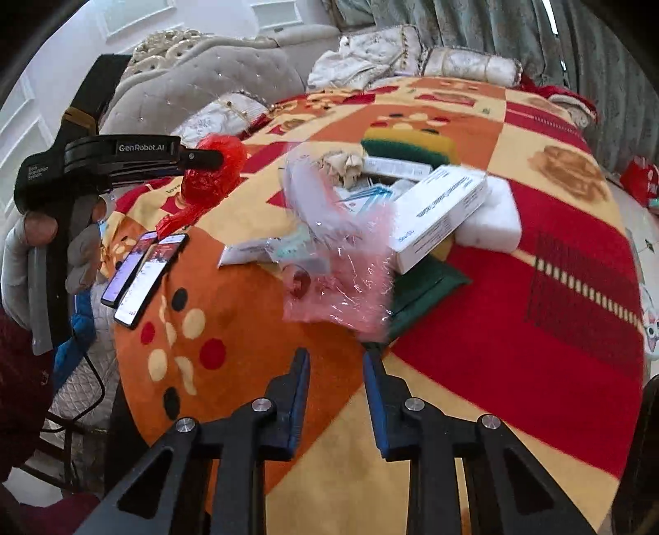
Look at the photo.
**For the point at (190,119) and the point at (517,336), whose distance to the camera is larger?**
point at (190,119)

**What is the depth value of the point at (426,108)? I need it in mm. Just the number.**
420

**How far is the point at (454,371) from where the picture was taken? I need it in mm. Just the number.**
141

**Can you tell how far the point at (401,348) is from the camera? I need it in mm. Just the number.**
159

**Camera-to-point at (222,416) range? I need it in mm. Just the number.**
160

